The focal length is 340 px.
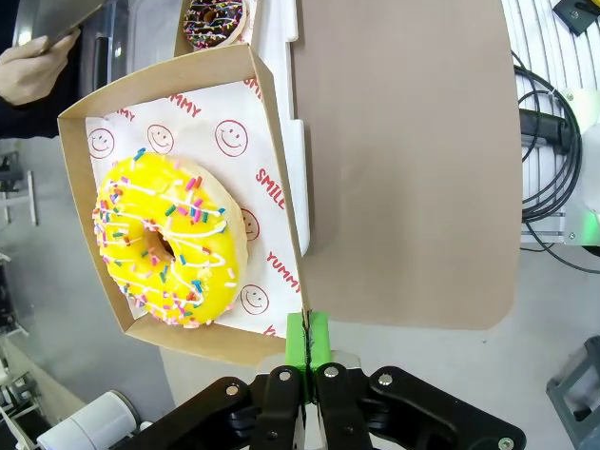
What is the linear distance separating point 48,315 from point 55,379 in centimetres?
105.8

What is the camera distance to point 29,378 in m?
3.733

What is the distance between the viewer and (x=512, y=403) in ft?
3.716

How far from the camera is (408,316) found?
408 millimetres

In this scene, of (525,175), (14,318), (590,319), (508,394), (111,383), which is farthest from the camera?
(14,318)

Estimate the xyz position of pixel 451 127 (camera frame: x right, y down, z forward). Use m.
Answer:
(0.168, -0.108, 0.348)

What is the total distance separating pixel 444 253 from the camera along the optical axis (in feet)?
1.237

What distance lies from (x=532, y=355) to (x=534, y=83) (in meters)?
1.150

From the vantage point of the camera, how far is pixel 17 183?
2.606 metres

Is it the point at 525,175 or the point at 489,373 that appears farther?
the point at 489,373

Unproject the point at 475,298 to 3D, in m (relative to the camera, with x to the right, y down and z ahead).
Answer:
(0.212, 0.088, 0.371)

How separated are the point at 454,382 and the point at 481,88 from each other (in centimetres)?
128.7

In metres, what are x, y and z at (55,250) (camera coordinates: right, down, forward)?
(-2.073, 0.211, 2.402)

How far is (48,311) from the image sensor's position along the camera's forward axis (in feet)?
8.960

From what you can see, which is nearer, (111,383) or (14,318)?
(111,383)

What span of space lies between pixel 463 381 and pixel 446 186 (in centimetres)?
120.5

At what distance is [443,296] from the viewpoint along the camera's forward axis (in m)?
0.387

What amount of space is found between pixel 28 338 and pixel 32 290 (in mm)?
1104

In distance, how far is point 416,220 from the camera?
1.256 feet

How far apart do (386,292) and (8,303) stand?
5.202 m

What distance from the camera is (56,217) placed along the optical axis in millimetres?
2306

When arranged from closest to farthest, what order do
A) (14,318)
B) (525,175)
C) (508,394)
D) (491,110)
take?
1. (491,110)
2. (525,175)
3. (508,394)
4. (14,318)

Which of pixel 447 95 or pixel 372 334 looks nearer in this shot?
pixel 447 95
